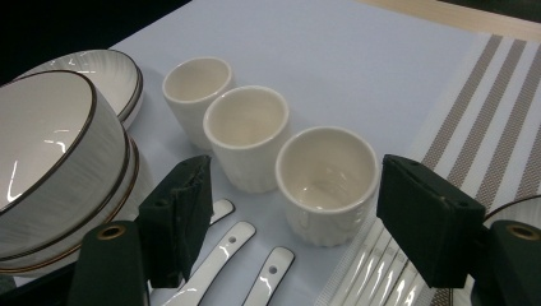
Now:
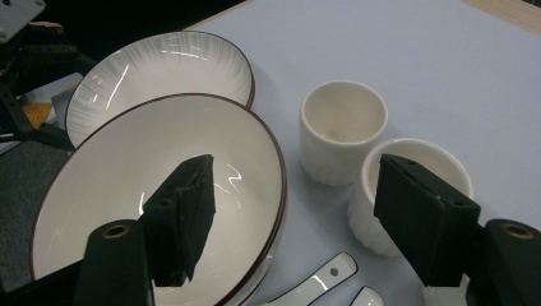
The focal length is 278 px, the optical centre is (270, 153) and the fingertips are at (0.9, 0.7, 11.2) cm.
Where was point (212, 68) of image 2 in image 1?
[111, 79]
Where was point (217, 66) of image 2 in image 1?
[115, 77]
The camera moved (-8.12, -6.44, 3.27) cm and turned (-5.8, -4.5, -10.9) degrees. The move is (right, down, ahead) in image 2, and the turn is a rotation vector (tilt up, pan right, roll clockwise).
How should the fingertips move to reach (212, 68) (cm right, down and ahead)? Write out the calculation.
Match in image 1: (111, 79)
Lens distortion: small
Without the rotation = (111, 79) rotated by (5.8, 4.5, 10.9) degrees = (153, 25)
Parallax in x = 153 - 212 = -59 px
Pixels from centre = 153 - 270 = -117 px
Depth = (focal length · move right - pixels from centre · move ahead) / parallax = (278 · (-8.12) - (-117) · 3.27) / (-59) = (-2257.36 - (-382.59)) / (-59) = -1874.77 / (-59) = 31.8 cm
Right of the camera = (x - centre x) · depth / focal length = (212 - 270) · 31.8 / 278 = -6.6 cm
Down from the camera = (y - centre y) · depth / focal length = (68 - 153) · 31.8 / 278 = -9.7 cm
From the fingertips = (right, down, depth) - fingertips = (-6.6, -9.7, 31.8) - (0.9, 0.7, 11.2) = (-7.5, -10.4, 20.6) cm
Would closing now pinch that exact spot? no
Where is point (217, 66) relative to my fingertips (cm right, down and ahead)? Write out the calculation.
Match in image 1: (115, 77)
Lens distortion: small
Without the rotation = (115, 77) rotated by (5.8, 4.5, 10.9) degrees = (157, 23)
Parallax in x = 157 - 217 = -60 px
Pixels from centre = 157 - 270 = -113 px
Depth = (focal length · move right - pixels from centre · move ahead) / parallax = (278 · (-8.12) - (-113) · 3.27) / (-60) = (-2257.36 - (-369.51)) / (-60) = -1887.85 / (-60) = 31.5 cm
Right of the camera = (x - centre x) · depth / focal length = (217 - 270) · 31.5 / 278 = -6.0 cm
Down from the camera = (y - centre y) · depth / focal length = (66 - 153) · 31.5 / 278 = -9.9 cm
From the fingertips = (right, down, depth) - fingertips = (-6.0, -9.9, 31.5) - (0.9, 0.7, 11.2) = (-6.9, -10.6, 20.3) cm
Would closing now pinch that exact spot? no
